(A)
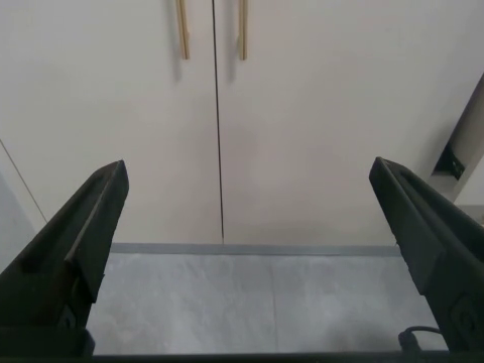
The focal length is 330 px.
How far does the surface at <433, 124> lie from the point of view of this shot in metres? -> The depth is 0.565 meters.
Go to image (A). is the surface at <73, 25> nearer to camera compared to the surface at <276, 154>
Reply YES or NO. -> YES.
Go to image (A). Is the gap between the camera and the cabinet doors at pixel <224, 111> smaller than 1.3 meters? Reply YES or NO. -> YES.
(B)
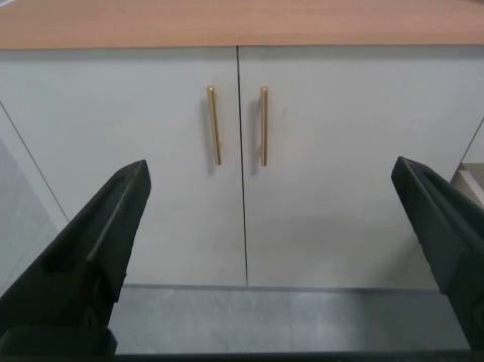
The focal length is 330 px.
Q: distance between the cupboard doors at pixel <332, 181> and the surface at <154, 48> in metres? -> It comes to 0.386 meters.
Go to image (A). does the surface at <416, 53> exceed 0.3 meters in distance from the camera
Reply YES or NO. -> YES.
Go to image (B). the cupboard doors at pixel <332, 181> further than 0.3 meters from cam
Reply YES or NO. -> YES.
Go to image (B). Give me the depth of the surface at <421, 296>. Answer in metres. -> Roughly 0.962 meters from the viewpoint.
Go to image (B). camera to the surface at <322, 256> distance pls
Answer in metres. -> The depth is 0.792 meters.
